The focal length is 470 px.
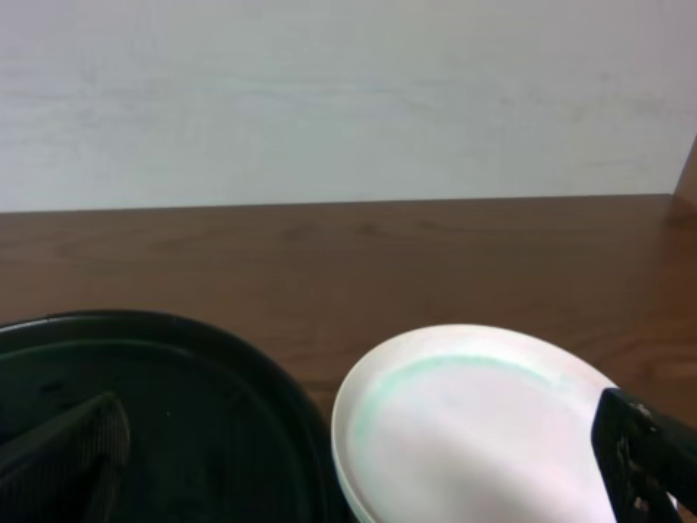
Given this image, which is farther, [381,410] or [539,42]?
[539,42]

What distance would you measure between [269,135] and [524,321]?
359mm

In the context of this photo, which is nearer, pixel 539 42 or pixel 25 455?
pixel 25 455

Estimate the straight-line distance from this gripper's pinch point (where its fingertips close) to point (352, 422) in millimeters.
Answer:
210

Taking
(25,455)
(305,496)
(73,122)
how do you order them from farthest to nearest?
(73,122) > (305,496) > (25,455)

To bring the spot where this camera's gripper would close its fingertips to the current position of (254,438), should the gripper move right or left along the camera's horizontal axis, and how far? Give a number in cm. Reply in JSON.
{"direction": "left", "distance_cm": 5.9}

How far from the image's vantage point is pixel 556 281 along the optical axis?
1.545 feet

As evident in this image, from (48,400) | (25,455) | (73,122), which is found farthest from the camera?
(73,122)

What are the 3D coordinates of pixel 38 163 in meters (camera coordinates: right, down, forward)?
(-0.369, -0.117, 0.559)

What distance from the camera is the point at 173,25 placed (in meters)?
0.499

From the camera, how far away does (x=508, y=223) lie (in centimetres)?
58.4

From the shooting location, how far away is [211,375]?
0.346 m

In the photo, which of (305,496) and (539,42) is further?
(539,42)

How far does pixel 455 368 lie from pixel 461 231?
253 millimetres

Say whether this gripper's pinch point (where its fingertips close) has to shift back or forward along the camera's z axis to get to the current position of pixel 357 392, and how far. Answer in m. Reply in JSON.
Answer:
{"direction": "forward", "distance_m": 0.212}

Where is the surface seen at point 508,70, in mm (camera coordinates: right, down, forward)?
(191, -227, 556)

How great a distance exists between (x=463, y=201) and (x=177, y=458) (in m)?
0.484

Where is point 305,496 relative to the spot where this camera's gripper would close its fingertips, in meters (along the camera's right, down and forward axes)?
(-0.024, 0.096, 0.167)

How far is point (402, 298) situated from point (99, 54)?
41.7 cm

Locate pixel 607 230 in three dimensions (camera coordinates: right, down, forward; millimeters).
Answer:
(318, -38, 573)

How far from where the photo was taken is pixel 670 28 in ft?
1.803

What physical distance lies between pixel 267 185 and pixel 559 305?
0.368 m

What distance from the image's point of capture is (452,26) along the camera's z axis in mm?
526

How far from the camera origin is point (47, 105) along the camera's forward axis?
527mm

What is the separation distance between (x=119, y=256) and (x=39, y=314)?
10.4 centimetres

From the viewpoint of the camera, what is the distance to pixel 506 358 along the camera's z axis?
342 millimetres

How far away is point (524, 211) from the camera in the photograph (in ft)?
2.021
